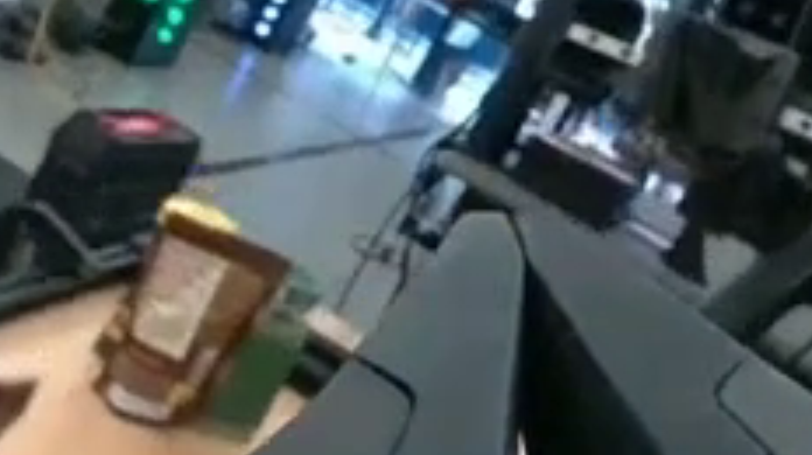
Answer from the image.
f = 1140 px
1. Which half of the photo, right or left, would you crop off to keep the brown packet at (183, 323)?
right
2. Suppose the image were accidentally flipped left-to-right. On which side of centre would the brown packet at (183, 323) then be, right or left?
right
